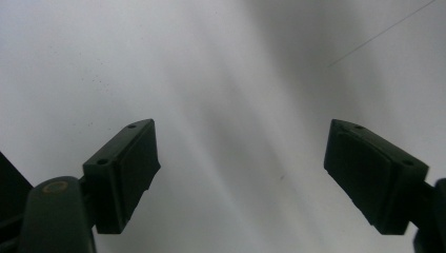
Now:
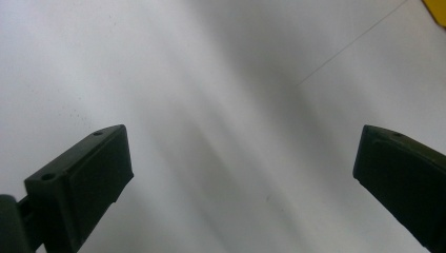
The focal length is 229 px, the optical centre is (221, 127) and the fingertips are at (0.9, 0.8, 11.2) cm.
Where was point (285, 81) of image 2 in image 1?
[320, 59]
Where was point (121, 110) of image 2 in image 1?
[142, 78]
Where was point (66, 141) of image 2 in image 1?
[90, 108]
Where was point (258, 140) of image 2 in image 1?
[279, 121]
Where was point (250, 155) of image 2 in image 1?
[270, 135]
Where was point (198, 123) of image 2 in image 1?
[220, 98]
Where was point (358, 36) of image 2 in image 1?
[414, 10]
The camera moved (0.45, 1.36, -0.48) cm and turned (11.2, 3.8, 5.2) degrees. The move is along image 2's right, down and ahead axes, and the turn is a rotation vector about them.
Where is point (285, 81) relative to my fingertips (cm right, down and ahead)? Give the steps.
Same point in image 1: (320, 59)
Lens distortion: small
With the camera's turn undone = (320, 59) rotated by (-11.2, -3.8, -5.2) degrees = (295, 99)
Parallax in y = 99 − 81 = 18 px
Pixels from centre = 99 − 127 = -28 px
Depth = (focal length × move down − pixels from centre × move ahead) / parallax = (229 × 1.36 − (-28) × (-0.48)) / 18 = (311.44 − 13.44) / 18 = 298 / 18 = 16.6 cm
Right of the camera = (x − centre x) × depth / focal length = (285 − 221) × 16.6 / 229 = 4.6 cm
Down from the camera = (y − centre y) × depth / focal length = (81 − 127) × 16.6 / 229 = -3.3 cm
From the fingertips = (right, down, depth) − fingertips = (4.6, -3.3, 16.6) − (0.9, 0.8, 11.2) = (3.7, -4.1, 5.4) cm
Would the fingertips close on that exact spot? no
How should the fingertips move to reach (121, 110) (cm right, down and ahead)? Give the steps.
Same point in image 1: (142, 78)
Lens distortion: small
With the camera's turn undone = (142, 78) rotated by (-11.2, -3.8, -5.2) degrees = (124, 131)
Parallax in y = 131 − 110 = 21 px
Pixels from centre = 131 − 127 = 4 px
Depth = (focal length × move down − pixels from centre × move ahead) / parallax = (229 × 1.36 − 4 × (-0.48)) / 21 = (311.44 − (-1.92)) / 21 = 313.36 / 21 = 14.9 cm
Right of the camera = (x − centre x) × depth / focal length = (121 − 221) × 14.9 / 229 = -6.5 cm
Down from the camera = (y − centre y) × depth / focal length = (110 − 127) × 14.9 / 229 = -1.1 cm
From the fingertips = (right, down, depth) − fingertips = (-6.5, -1.1, 14.9) − (0.9, 0.8, 11.2) = (-7.4, -1.9, 3.7) cm
Would the fingertips close on that exact spot? no
